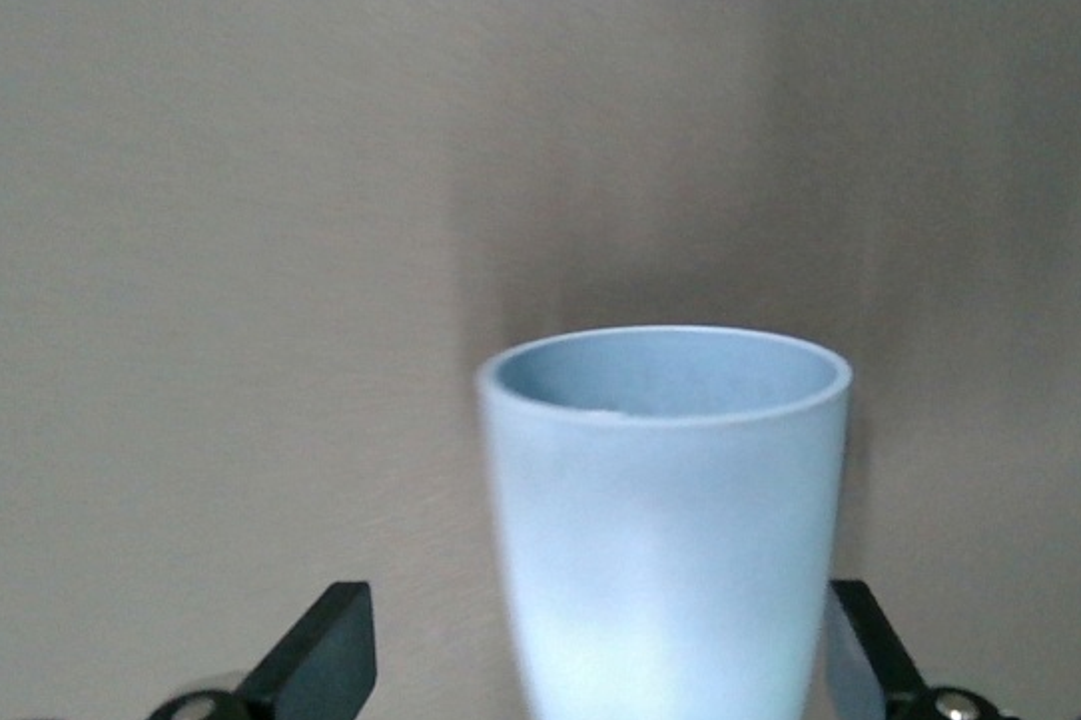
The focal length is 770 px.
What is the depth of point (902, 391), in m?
0.206
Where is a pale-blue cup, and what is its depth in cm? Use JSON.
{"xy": [667, 457], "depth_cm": 13.3}
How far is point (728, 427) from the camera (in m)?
0.135
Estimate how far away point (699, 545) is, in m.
0.137
